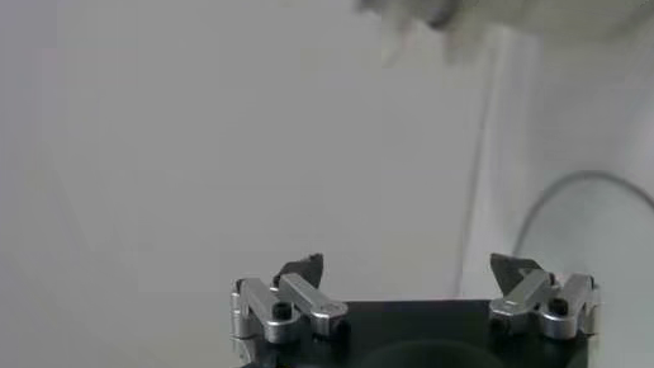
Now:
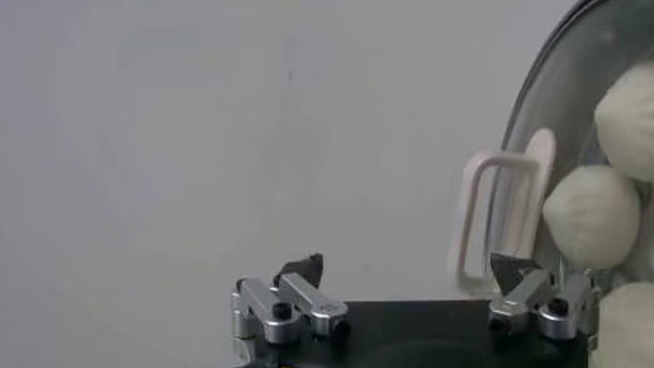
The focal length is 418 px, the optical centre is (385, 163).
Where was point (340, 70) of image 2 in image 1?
out of view
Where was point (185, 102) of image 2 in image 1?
out of view
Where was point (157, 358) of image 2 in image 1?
[107, 85]
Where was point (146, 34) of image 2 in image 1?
out of view
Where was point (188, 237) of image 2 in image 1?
out of view
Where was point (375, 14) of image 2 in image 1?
out of view
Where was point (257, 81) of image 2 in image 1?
out of view
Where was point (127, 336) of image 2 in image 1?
[78, 67]
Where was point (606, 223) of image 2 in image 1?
out of view
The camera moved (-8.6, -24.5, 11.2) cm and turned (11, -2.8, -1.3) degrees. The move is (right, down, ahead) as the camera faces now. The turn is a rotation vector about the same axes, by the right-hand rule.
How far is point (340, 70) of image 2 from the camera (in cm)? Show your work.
In image 1: out of view, so can't triangulate
Depth by eye: about 53.4 cm
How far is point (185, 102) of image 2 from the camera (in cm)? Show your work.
In image 1: out of view, so can't triangulate
Depth by eye: about 53.0 cm
